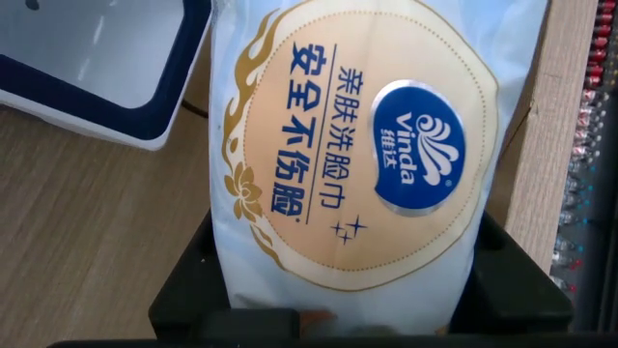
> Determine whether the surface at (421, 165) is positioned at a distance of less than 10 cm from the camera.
yes
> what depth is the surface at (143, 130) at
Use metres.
0.159 m
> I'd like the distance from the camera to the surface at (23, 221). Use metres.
0.171 m
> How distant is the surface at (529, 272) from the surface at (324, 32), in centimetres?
7.3 cm
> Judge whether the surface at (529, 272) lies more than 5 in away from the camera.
no
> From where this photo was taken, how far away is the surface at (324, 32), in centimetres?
6.0 cm
